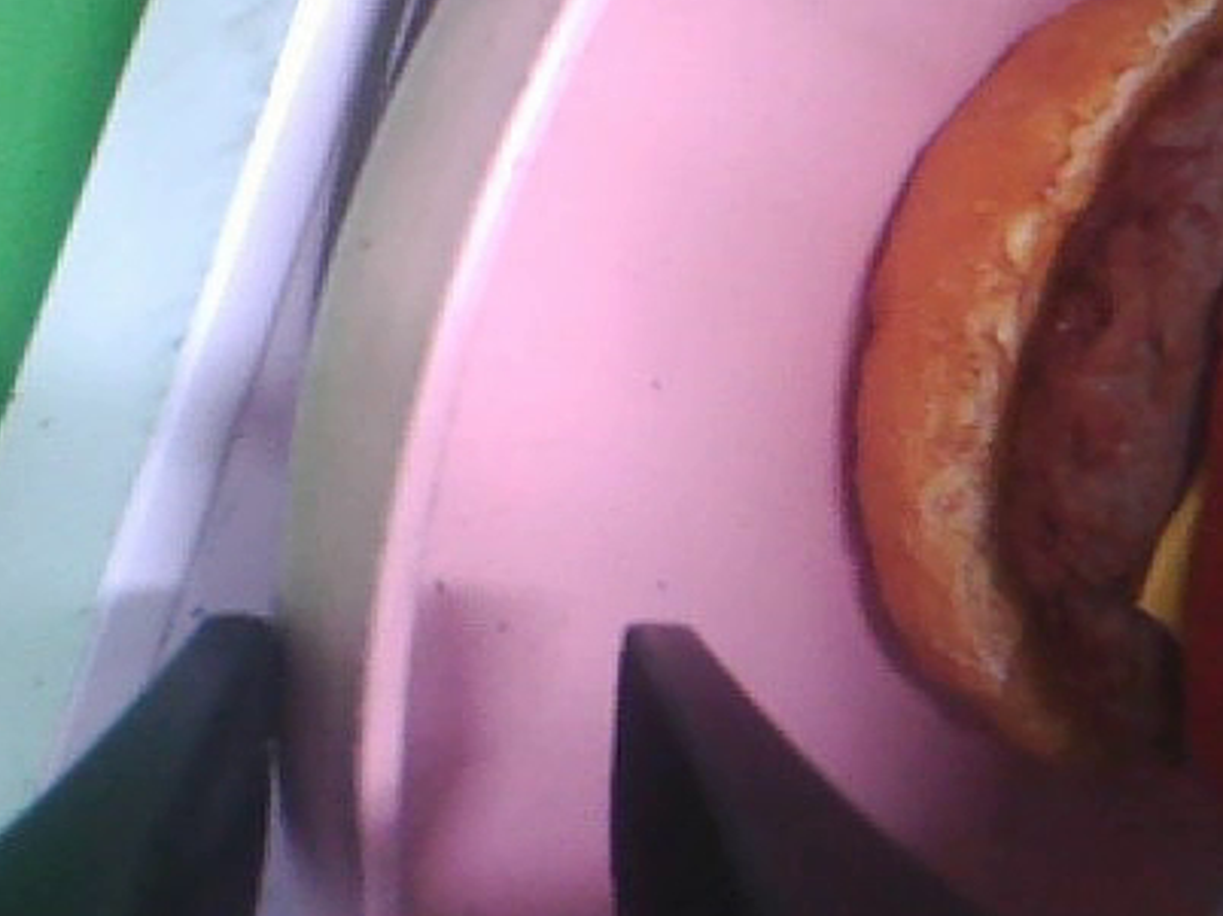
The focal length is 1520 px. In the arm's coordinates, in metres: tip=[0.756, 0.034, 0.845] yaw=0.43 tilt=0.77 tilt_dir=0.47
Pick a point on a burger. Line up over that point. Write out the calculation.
Burger: pixel (1133, 360)
Spot straight below the gripper: (263, 610)
Gap right in the picture ≈ 0.078 m
Gap up in the picture ≈ 0.016 m
Picture right, in the arm's axes = (cos(yaw), sin(yaw)) = (cos(0.43), sin(0.43)) = (0.909, 0.417)
Picture up, in the arm's axes = (-sin(yaw), cos(yaw)) = (-0.417, 0.909)
Move = gap right × picture right + gap up × picture up = 0.078 × (0.909, 0.417) + 0.016 × (-0.417, 0.909) = (0.064, 0.047) m
Goal = tip + move = (0.756, 0.034) + (0.064, 0.047) = (0.820, 0.081) m
Length of the move = √(0.064² + 0.047²) = 0.079 m
Lined up before the move (within 0.02 m)? 0.079 ≥ 0.02, so no
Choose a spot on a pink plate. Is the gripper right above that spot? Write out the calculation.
Pink plate: pixel (676, 269)
Spot straight below the gripper: (263, 610)
Gap right in the picture ≈ 0.050 m
Gap up in the picture ≈ 0.023 m
Picture right, in the arm's axes = (cos(yaw), sin(yaw)) = (cos(0.43), sin(0.43)) = (0.909, 0.417)
Picture up, in the arm's axes = (-sin(yaw), cos(yaw)) = (-0.417, 0.909)
Move = gap right × picture right + gap up × picture up = 0.050 × (0.909, 0.417) + 0.023 × (-0.417, 0.909) = (0.036, 0.042) m
Goal = tip + move = (0.756, 0.034) + (0.036, 0.042) = (0.792, 0.076) m
Length of the move = √(0.036² + 0.042²) = 0.055 m
Lined up (within 0.02 m)? 0.055 ≥ 0.02, so no
